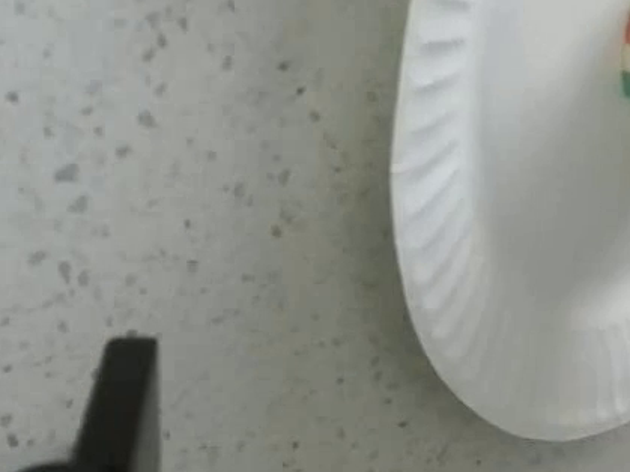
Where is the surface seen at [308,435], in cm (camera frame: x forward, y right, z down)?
(25.4, -0.2, 4.6)

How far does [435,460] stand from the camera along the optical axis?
29.4cm

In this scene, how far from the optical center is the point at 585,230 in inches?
12.31

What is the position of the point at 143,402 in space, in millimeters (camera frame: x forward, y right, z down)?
(137, -22, 21)

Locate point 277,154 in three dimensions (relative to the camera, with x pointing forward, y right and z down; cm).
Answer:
(22.1, -0.8, -1.6)

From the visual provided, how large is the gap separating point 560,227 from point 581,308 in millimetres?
32

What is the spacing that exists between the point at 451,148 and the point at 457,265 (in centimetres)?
3.2

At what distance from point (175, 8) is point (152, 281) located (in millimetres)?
51

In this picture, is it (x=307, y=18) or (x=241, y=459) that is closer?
(x=307, y=18)

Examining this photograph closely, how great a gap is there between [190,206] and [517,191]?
0.350 ft

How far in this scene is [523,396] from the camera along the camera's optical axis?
0.31m

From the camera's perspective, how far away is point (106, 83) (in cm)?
18.7

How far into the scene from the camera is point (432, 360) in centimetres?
26.9

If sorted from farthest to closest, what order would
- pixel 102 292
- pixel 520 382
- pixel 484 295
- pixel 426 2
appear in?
pixel 520 382 > pixel 484 295 > pixel 426 2 > pixel 102 292

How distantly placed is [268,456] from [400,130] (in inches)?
3.08

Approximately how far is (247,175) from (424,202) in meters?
0.05

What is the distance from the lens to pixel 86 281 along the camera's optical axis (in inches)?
7.73

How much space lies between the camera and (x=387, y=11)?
0.757ft

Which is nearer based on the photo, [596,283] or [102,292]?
[102,292]

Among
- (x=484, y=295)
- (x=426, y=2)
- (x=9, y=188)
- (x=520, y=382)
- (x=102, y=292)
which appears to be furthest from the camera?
(x=520, y=382)

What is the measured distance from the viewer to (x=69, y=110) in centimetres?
18.3

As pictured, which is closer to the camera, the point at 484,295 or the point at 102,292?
the point at 102,292

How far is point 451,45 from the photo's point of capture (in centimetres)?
24.7
